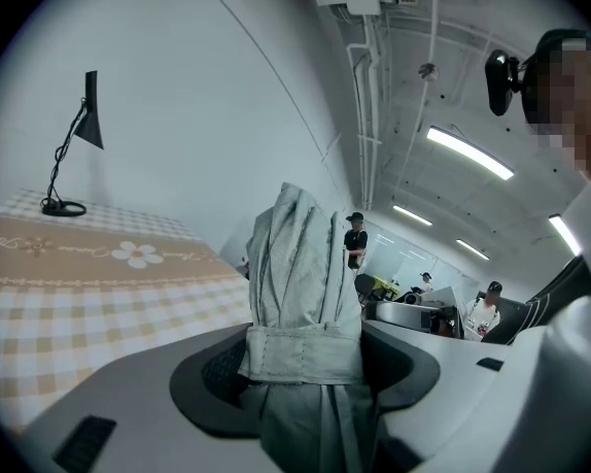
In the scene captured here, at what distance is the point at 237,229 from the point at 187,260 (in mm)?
955

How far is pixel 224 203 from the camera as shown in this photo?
1271 mm

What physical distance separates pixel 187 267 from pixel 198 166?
784 mm

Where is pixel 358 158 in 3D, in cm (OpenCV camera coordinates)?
(147.1, -187.5, 330.2)

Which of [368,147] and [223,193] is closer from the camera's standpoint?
[223,193]

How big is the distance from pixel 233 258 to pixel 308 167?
1505mm

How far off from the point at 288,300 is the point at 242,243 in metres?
1.66

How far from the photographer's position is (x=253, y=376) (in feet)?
0.21

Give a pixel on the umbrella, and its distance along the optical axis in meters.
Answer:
(306,289), 0.093 meters

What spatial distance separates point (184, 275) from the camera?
0.47 meters

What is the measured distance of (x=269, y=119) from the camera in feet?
3.96

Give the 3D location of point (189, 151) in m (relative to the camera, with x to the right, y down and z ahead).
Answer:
(-0.695, -0.556, 0.858)

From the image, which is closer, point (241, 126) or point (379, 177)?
point (241, 126)

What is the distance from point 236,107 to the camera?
938 mm

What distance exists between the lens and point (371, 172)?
113.45 inches

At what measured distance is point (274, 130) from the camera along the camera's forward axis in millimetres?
1313

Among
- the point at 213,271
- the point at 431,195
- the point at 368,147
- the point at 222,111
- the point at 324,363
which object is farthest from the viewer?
the point at 431,195

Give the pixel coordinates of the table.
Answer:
(61, 278)

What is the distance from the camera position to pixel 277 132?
135.3 centimetres
